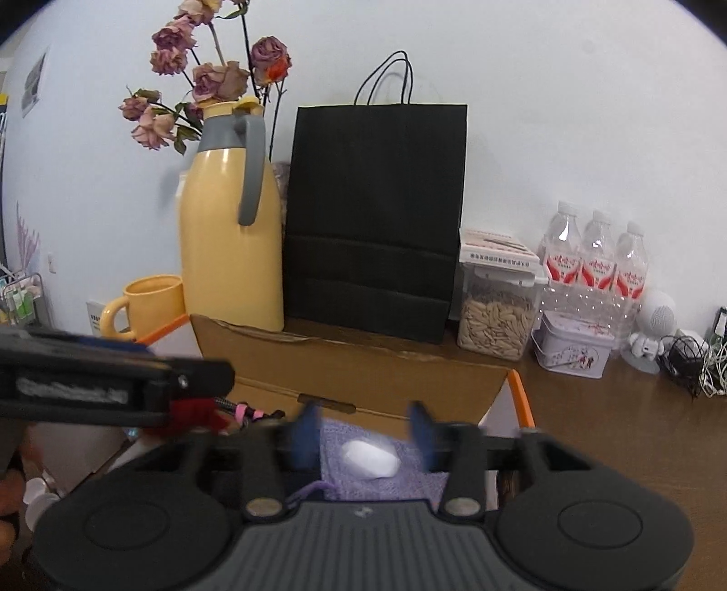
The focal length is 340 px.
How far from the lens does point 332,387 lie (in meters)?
0.319

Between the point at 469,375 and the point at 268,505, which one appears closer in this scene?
the point at 268,505

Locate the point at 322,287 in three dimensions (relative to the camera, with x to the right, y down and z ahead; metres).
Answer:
(-0.062, -0.060, 0.499)

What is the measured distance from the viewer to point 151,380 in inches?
3.73

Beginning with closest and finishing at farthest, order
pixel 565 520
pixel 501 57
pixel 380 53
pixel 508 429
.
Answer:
pixel 565 520 < pixel 508 429 < pixel 501 57 < pixel 380 53

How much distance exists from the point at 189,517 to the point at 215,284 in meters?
0.374

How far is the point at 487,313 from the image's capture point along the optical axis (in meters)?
0.421

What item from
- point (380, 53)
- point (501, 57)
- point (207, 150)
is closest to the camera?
point (207, 150)

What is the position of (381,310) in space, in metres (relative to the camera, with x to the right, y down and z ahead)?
(0.024, -0.025, 0.479)

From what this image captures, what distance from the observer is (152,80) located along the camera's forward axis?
22.26 inches

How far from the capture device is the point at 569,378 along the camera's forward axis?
0.393 m

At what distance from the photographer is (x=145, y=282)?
1.424 ft

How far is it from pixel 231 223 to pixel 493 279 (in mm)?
321

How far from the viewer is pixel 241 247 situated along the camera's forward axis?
1.215 ft

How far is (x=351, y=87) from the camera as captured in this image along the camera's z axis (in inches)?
18.55

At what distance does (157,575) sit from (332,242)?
468 mm

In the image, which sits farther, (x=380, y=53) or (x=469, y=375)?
(x=380, y=53)

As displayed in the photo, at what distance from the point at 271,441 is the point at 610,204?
1.914 feet

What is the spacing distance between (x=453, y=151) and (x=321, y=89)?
299 mm

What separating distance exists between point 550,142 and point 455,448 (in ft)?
1.754

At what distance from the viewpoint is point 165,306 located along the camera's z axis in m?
0.397

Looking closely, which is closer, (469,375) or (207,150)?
(469,375)

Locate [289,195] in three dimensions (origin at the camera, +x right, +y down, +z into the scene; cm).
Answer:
(-11.3, -19.8, 47.1)
